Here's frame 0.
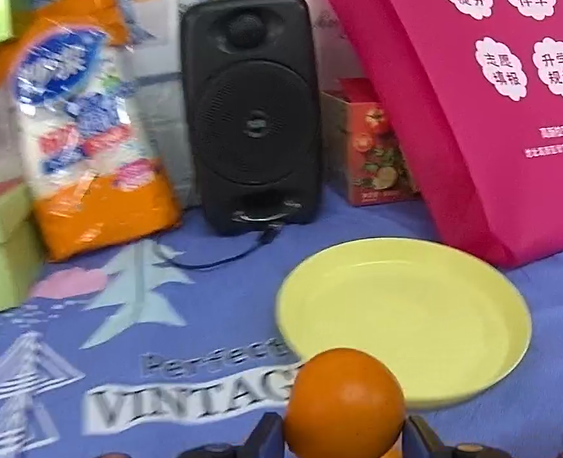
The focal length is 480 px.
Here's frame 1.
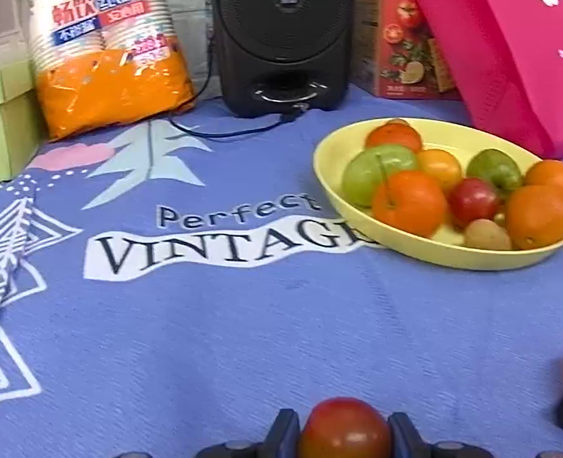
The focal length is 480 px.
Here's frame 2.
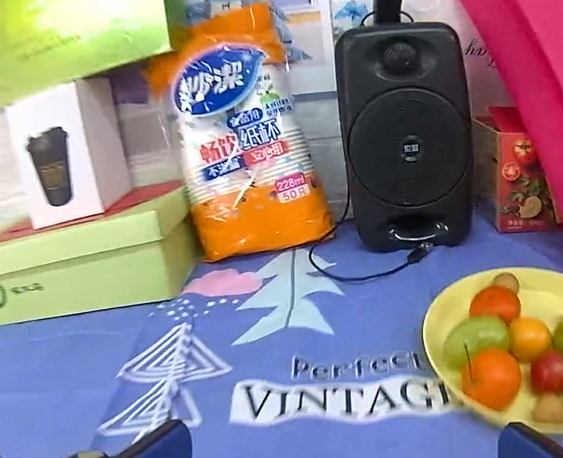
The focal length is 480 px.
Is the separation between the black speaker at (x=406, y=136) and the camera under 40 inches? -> yes
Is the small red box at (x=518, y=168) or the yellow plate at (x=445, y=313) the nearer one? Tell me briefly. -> That's the yellow plate.
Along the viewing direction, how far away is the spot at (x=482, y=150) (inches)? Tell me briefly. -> I'd say 20.1 inches.
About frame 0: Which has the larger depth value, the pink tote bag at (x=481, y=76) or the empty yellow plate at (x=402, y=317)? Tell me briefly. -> I'd go with the pink tote bag.
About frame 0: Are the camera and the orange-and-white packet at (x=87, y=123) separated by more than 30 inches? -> no
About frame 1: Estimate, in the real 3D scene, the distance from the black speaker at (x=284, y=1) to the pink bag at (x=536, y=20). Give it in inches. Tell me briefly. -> Close to 8.9 inches.
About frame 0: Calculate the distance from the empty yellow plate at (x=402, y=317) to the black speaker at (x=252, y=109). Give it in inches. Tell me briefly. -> ~9.0 inches
